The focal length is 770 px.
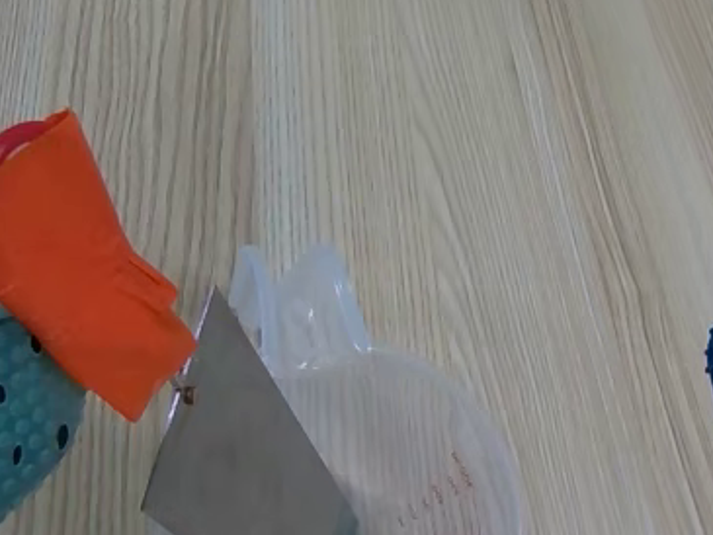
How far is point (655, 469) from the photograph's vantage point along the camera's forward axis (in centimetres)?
30.3

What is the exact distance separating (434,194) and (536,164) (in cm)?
6.2

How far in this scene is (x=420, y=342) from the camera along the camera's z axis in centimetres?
30.7

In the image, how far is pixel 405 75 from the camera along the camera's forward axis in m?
0.38

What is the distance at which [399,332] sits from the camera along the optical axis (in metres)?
0.31

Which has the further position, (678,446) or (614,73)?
(614,73)

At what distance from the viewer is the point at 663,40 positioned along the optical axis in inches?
17.90

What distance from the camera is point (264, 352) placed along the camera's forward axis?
7.75 inches

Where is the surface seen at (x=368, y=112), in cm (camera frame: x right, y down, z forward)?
(0.6, -7.2, 36.2)

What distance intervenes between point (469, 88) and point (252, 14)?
4.29 inches

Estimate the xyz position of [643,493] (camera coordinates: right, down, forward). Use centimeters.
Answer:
(11.7, 9.3, 29.7)

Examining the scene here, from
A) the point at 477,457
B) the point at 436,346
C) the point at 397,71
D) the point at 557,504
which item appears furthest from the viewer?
the point at 397,71

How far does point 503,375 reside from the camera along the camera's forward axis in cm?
30.9

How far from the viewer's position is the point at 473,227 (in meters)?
0.34

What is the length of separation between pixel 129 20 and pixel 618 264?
0.24 meters

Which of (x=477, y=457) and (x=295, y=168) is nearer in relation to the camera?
(x=477, y=457)

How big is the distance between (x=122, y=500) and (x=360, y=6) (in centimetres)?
26.2

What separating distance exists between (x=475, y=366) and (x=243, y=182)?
0.12m

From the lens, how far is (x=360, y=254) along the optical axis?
321 mm

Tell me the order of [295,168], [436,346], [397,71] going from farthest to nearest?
[397,71] > [295,168] > [436,346]

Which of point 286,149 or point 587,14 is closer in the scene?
point 286,149

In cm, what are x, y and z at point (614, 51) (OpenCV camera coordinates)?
(15.0, -12.6, 43.6)

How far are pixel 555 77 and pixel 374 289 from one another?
0.584ft
